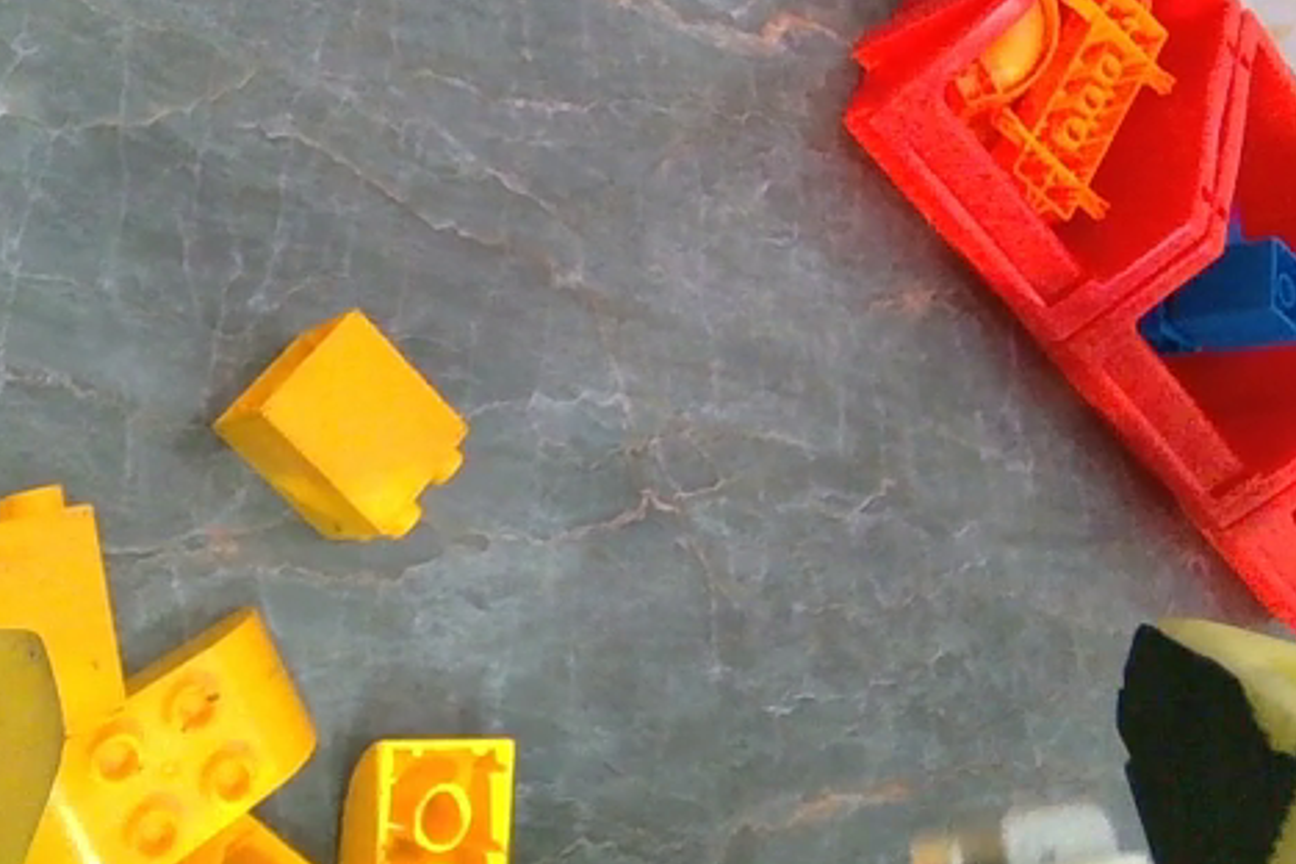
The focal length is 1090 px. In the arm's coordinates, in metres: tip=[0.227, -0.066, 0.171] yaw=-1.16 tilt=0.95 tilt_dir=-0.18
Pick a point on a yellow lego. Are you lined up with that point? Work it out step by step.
Yellow lego: pixel (339, 425)
Where the gripper would land if lowered straight down: (139, 638)
Offset right in the picture ≈ 0.036 m
Offset up in the picture ≈ 0.042 m
Picture right, in the arm's axes = (cos(yaw), sin(yaw)) = (cos(-1.16), sin(-1.16)) = (0.399, -0.917)
Picture up, in the arm's axes = (-sin(yaw), cos(yaw)) = (0.917, 0.399)
Move = offset right · picture right + offset up · picture up = 0.036 · (0.399, -0.917) + 0.042 · (0.917, 0.399) = (0.053, -0.016) m
Goal = tip + move = (0.227, -0.066) + (0.053, -0.016) = (0.280, -0.082) m
Length of the move = √(0.053² + (-0.016)²) = 0.055 m
Lined up (within 0.02 m)? 0.055 ≥ 0.02, so no
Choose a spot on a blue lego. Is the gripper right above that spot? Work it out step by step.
Blue lego: pixel (1250, 300)
Where the gripper would land if lowered straight down: (139, 638)
Offset right in the picture ≈ 0.390 m
Offset up in the picture ≈ 0.115 m
Picture right, in the arm's axes = (cos(yaw), sin(yaw)) = (cos(-1.16), sin(-1.16)) = (0.399, -0.917)
Picture up, in the arm's axes = (-sin(yaw), cos(yaw)) = (0.917, 0.399)
Move = offset right · picture right + offset up · picture up = 0.390 · (0.399, -0.917) + 0.115 · (0.917, 0.399) = (0.261, -0.312) m
Goal = tip + move = (0.227, -0.066) + (0.261, -0.312) = (0.488, -0.378) m
Length of the move = √(0.261² + (-0.312)²) = 0.407 m
Lined up (within 0.02 m)? 0.407 ≥ 0.02, so no
